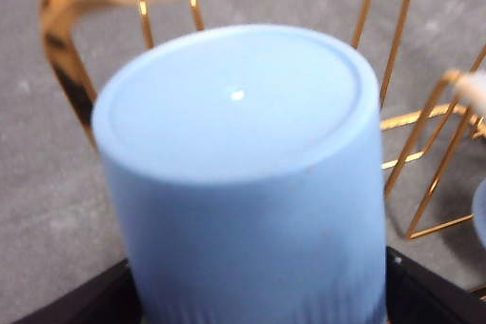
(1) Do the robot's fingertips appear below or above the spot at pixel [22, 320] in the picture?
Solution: The robot's fingertips appear above the spot at pixel [22, 320] in the picture.
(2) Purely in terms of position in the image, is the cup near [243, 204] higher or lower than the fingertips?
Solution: The cup near [243, 204] is higher in the image.
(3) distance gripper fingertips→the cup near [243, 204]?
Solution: The gap is 2.6 in.
